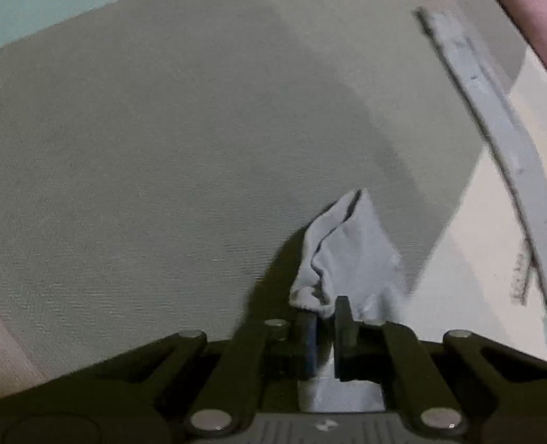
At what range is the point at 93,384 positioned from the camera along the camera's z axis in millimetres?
68

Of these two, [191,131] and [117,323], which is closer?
[117,323]

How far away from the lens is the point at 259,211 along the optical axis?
0.17 metres

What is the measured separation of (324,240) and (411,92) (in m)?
0.17

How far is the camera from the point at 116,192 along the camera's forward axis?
0.455ft

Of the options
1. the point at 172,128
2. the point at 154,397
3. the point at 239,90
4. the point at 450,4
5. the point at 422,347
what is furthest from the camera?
the point at 450,4

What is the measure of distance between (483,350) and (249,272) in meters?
0.10

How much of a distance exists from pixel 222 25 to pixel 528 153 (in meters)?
0.36

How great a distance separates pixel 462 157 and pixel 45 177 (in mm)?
278

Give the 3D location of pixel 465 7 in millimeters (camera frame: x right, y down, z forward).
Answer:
(258, -302, 438)

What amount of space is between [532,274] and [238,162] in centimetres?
28.5

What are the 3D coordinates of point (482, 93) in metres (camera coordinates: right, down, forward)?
(0.207, -0.131, 0.338)

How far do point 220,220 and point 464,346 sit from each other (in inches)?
4.13

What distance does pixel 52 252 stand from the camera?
0.395ft

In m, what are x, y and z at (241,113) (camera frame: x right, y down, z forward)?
(-0.016, -0.051, 0.179)

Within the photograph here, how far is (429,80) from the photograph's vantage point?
291mm

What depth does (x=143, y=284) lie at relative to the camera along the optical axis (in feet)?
0.44

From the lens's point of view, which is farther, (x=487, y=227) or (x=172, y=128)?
(x=487, y=227)

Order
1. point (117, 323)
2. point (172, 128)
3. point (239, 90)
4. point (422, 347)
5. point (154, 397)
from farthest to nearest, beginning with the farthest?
point (239, 90)
point (172, 128)
point (117, 323)
point (422, 347)
point (154, 397)

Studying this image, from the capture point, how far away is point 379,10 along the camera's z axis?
286mm

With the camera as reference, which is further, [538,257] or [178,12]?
[538,257]

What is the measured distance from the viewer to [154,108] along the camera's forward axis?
0.514 ft

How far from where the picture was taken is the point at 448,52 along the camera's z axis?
12.73 inches
